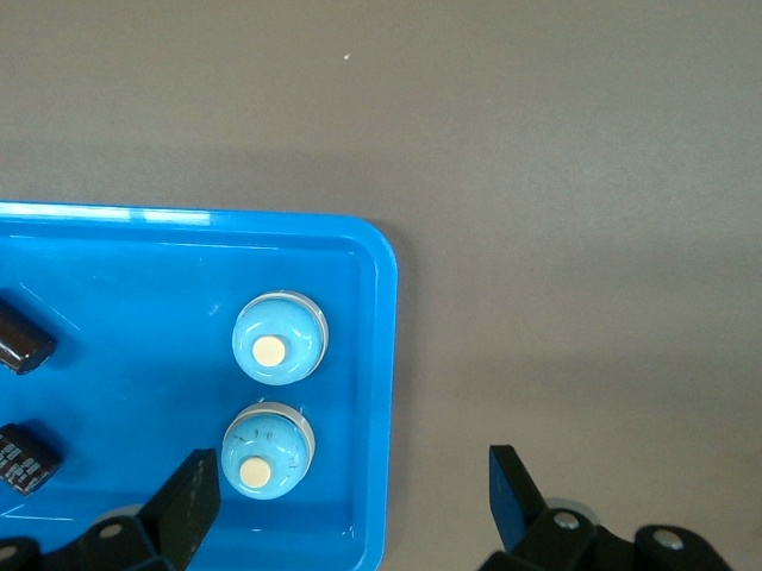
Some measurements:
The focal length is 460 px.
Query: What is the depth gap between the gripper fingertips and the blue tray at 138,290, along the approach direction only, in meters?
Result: ~0.167 meters
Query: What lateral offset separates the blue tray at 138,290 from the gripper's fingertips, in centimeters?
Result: Left: 16.1 centimeters
